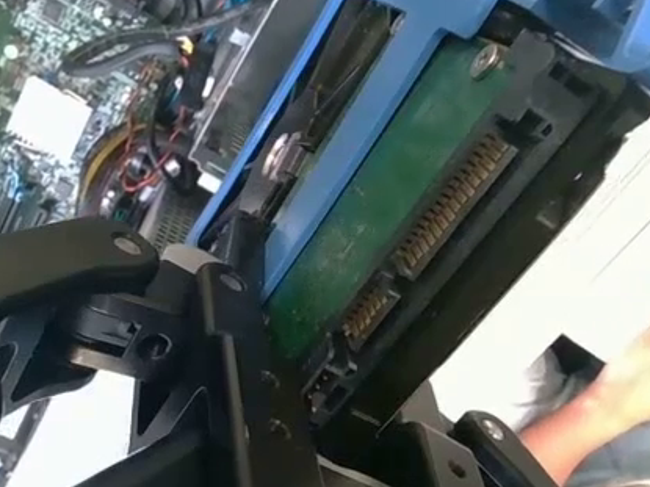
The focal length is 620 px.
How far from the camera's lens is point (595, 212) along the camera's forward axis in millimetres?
495

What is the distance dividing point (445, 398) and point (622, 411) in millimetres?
233

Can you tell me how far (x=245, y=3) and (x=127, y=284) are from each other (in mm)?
223

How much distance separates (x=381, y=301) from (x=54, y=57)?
1.213 ft

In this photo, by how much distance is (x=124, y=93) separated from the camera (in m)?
0.410

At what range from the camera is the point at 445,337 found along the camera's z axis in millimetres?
104

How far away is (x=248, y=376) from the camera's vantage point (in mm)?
89

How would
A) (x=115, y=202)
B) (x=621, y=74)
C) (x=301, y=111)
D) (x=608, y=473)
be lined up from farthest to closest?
1. (x=608, y=473)
2. (x=115, y=202)
3. (x=301, y=111)
4. (x=621, y=74)

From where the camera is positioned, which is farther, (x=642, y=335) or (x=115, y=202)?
(x=642, y=335)

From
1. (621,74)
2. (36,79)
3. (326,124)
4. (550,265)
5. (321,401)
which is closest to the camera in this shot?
(621,74)

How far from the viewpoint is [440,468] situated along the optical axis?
0.096 m

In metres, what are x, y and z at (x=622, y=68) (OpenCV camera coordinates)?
(0.037, -0.022, 0.084)

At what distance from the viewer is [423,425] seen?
107 millimetres

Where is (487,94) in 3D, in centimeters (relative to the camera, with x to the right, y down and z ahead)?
(2.4, -2.2, 9.8)

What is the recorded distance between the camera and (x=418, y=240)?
102mm

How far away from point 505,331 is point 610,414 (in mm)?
230

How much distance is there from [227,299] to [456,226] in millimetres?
40

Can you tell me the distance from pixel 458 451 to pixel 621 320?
24.94 inches

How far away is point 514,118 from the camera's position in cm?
9.2

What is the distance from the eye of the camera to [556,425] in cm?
69.1

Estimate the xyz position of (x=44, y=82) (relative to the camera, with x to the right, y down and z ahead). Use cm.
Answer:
(-18.4, -10.6, 39.9)

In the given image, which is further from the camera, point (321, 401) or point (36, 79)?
point (36, 79)

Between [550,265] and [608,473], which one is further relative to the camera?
[608,473]
